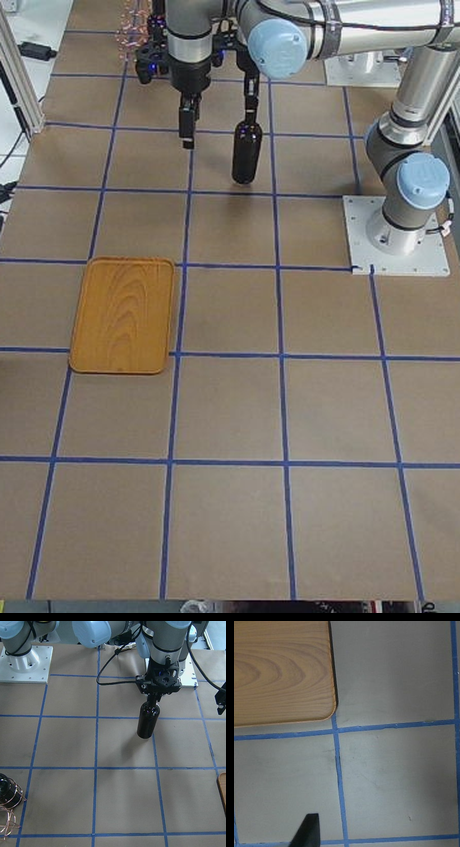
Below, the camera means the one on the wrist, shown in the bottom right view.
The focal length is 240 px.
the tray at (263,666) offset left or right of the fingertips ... left 23 centimetres
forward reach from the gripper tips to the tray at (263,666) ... 32 centimetres
